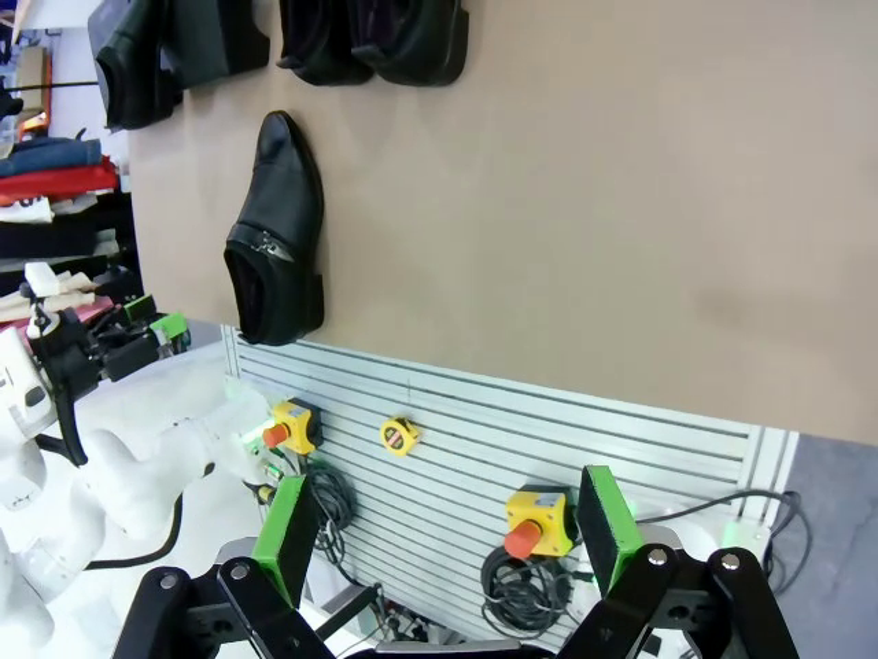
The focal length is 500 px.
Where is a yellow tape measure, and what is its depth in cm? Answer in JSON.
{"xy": [401, 433], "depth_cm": 75.0}
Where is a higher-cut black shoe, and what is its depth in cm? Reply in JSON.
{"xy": [413, 41], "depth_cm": 34.4}
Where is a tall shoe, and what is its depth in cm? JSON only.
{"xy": [276, 232], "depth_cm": 51.5}
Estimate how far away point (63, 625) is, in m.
1.366
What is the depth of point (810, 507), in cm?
105.8
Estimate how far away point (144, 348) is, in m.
0.450
